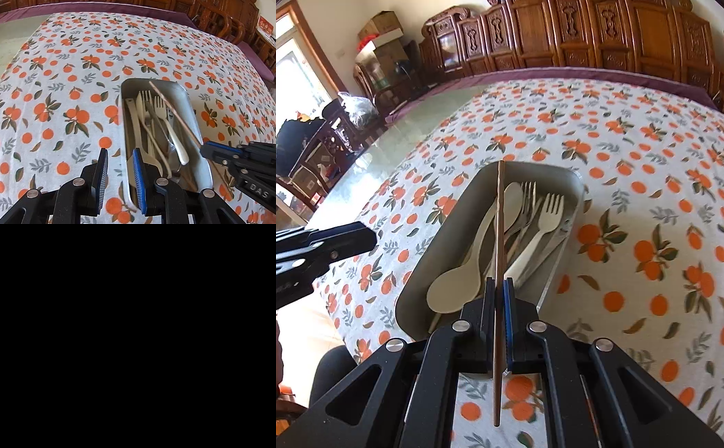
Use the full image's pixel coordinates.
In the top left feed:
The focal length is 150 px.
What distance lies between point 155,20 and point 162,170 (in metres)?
0.616

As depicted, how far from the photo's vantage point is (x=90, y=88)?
0.968ft

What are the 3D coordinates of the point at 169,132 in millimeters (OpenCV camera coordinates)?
(52, 33, 245)

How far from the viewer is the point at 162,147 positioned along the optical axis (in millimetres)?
255

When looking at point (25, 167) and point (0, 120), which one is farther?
point (0, 120)

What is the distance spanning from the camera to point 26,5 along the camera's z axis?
812 mm

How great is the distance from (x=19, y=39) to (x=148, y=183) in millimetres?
564

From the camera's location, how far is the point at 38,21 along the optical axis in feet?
1.441

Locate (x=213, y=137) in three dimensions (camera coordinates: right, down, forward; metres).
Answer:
(0.162, 0.053, 0.293)

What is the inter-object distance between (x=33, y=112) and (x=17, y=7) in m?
1.393

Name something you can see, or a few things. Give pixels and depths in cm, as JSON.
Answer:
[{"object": "tablecloth", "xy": [71, 85], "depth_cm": 29.0}, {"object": "metal tray", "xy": [182, 105], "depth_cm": 27.9}]

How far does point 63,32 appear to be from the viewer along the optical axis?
408mm

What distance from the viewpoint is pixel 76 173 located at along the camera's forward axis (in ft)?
0.659

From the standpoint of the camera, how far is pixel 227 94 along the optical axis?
39.1cm

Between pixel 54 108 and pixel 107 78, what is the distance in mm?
127

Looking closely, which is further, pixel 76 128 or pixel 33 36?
pixel 33 36

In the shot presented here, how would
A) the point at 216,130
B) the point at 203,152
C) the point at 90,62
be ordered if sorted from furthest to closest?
1. the point at 90,62
2. the point at 216,130
3. the point at 203,152

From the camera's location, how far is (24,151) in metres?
0.195
